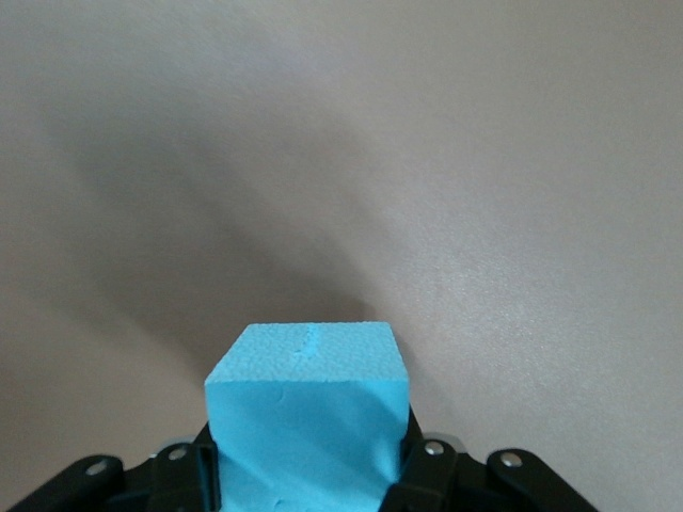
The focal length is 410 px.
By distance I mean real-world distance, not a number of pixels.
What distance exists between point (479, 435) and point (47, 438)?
21.3 centimetres

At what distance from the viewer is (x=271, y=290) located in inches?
7.59

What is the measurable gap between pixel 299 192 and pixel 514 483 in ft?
0.449

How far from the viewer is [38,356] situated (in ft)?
0.648

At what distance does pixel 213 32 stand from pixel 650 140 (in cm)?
19.9

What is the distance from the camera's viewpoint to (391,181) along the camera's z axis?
18.6 cm

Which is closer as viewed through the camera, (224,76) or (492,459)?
(492,459)

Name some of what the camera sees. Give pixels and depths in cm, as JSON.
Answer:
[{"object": "light blue block", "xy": [307, 401], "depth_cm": 11.9}]

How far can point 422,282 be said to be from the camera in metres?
0.191

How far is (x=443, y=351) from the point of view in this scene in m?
0.195

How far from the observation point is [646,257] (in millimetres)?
189

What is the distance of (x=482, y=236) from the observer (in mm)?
189

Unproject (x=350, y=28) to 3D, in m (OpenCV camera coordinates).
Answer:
(0.003, -0.100, 0.178)

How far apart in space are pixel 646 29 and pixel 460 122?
3.45 inches

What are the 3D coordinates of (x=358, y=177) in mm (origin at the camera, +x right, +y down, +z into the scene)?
(6, -36, 186)

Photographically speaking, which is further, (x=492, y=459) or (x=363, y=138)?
(x=363, y=138)

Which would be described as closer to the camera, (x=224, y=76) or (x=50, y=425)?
(x=224, y=76)

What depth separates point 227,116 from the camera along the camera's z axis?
18.4 centimetres
